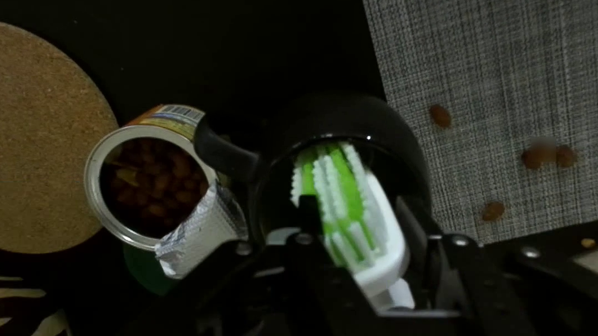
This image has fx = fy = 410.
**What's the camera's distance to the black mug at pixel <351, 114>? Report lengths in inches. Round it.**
About 7 inches from the camera.

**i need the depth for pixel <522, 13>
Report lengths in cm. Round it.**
26 centimeters, roughly.

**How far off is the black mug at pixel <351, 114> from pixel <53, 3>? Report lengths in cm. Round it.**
The distance is about 22 centimeters.

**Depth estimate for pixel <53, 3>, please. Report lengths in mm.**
Looks like 268 millimeters.

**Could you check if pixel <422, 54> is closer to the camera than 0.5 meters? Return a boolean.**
true

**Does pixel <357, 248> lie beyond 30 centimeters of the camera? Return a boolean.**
false

